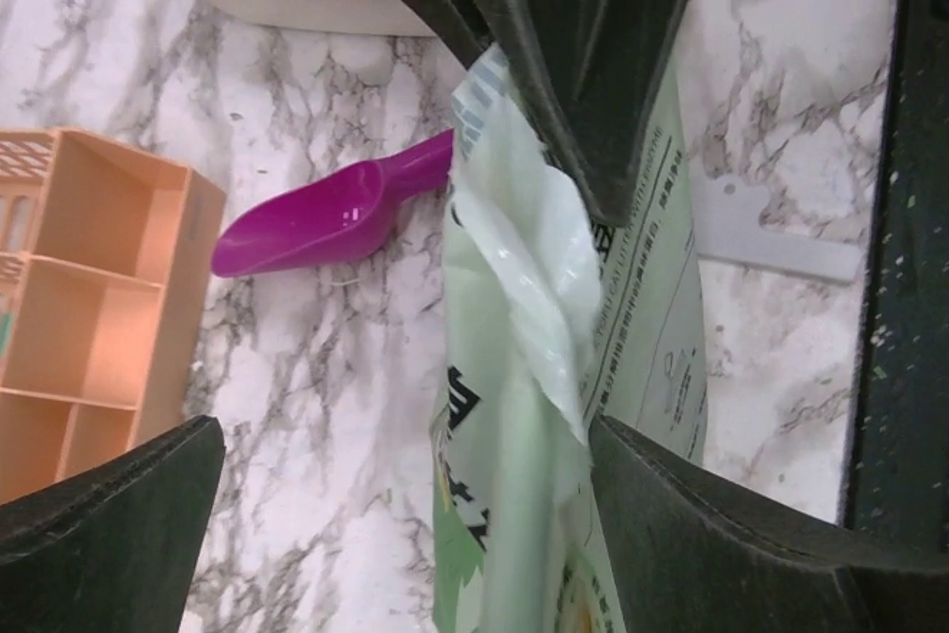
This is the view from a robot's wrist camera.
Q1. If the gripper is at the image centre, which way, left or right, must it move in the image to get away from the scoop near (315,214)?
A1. Right.

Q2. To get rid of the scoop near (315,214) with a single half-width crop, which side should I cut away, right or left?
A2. Left.

